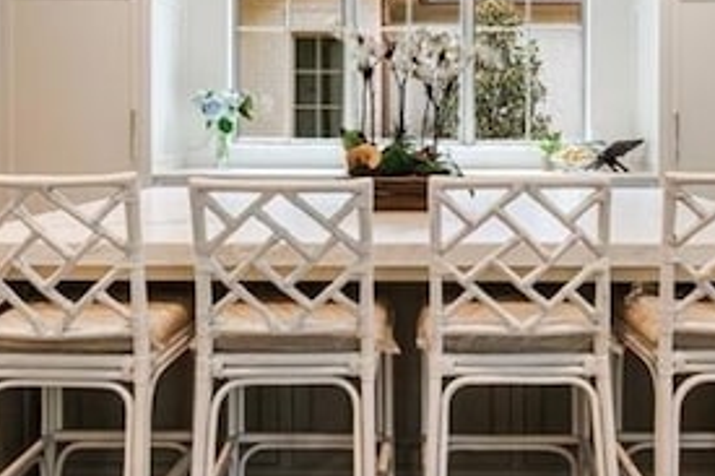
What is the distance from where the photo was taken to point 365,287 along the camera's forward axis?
202 cm

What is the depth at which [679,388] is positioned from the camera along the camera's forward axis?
2.01 meters

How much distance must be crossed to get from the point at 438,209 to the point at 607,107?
404cm

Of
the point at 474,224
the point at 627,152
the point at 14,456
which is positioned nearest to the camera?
the point at 474,224

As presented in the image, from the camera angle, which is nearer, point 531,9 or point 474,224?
point 474,224

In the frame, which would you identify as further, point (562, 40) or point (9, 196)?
point (562, 40)

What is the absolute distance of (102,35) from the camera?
5.06 metres

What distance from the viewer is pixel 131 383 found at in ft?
6.94

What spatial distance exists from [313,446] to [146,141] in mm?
3021

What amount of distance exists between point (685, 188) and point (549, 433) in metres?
1.00

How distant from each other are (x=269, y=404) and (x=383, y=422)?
1.45 ft

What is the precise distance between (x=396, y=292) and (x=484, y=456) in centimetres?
55

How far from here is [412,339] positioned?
2.70 meters

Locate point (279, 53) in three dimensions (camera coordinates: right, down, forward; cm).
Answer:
(-51, -122, 588)

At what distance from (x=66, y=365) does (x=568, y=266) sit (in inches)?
46.6

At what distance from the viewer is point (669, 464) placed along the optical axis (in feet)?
6.65

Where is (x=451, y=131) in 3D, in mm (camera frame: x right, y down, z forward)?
(620, -706, 5856)

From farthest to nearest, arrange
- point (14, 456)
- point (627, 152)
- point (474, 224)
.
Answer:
point (627, 152) > point (14, 456) > point (474, 224)

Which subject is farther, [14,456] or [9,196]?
[14,456]

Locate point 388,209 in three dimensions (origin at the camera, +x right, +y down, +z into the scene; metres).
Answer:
(0.10, -0.10, 2.93)

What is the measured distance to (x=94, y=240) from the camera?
211 cm

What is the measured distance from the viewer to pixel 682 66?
16.2 ft

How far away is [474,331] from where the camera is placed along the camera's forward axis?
2057mm
